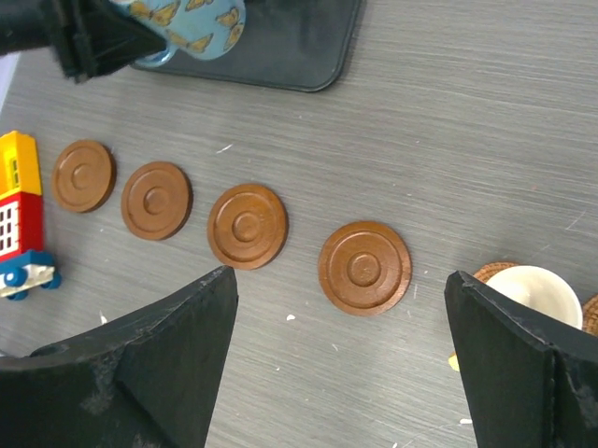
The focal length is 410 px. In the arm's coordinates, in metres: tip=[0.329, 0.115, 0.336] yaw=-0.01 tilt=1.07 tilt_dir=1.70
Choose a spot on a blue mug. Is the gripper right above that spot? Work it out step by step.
Blue mug: pixel (197, 23)
Where the gripper would land: (413, 294)
Gap right in the image: about -0.195 m
Gap up in the image: about 0.267 m
Image right, in the arm's axes = (cos(yaw), sin(yaw)) = (cos(-0.01), sin(-0.01)) = (1.000, -0.010)
Image up, in the arm's axes = (-sin(yaw), cos(yaw)) = (0.010, 1.000)
Move = gap right * image right + gap up * image up = -0.195 * (1.000, -0.010) + 0.267 * (0.010, 1.000) = (-0.192, 0.269) m
New position = tip + move = (0.329, 0.115) + (-0.192, 0.269) = (0.137, 0.384) m
Length of the move = sqrt((-0.192)^2 + 0.269^2) = 0.330 m
Lined up (within 0.02 m)? 0.330 >= 0.02, so no
